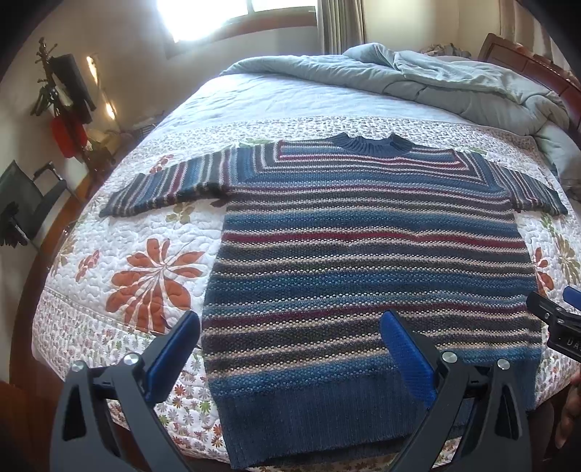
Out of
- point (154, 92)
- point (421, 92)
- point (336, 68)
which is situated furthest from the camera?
point (154, 92)

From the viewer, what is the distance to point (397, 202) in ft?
1.044

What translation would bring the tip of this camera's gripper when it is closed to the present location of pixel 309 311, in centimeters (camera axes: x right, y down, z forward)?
(2.0, 3.6, 10.6)

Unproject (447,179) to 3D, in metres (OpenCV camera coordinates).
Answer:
(0.306, -0.131, 0.341)

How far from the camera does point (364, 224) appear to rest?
30.0 centimetres

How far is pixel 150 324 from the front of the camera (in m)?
0.241

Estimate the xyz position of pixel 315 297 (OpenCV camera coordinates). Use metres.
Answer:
(0.027, 0.057, 0.245)

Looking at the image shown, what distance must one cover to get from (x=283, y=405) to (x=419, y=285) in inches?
8.17

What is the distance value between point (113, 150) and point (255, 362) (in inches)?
97.02

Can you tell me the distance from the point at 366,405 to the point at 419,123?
0.717m

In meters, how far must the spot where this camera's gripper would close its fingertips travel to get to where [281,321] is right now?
0.111

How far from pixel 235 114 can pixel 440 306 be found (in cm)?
81.3

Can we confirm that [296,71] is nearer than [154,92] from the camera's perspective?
Yes

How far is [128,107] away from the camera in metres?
1.576

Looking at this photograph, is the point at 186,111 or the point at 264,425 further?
the point at 186,111

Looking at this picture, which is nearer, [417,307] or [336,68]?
[417,307]

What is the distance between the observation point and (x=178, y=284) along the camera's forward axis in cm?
27.0

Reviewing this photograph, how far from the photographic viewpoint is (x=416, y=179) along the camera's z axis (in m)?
0.345

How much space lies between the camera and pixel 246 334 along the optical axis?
0.735ft

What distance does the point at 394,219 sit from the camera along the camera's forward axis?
30.0 centimetres

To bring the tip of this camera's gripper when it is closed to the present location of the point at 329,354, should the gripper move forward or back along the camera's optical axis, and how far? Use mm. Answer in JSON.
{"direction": "forward", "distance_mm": 79}

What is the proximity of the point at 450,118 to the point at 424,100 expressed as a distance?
0.510 feet

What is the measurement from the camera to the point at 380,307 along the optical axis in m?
0.230

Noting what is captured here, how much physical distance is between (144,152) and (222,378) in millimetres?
737

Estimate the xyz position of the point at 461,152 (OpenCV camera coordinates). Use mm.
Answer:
(421, -233, 393)

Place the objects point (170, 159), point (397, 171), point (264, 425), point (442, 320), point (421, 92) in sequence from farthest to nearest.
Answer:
point (421, 92), point (170, 159), point (397, 171), point (442, 320), point (264, 425)

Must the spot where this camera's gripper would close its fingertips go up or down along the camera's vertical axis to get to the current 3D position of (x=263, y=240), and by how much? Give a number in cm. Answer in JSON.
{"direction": "up", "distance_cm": 4.4}
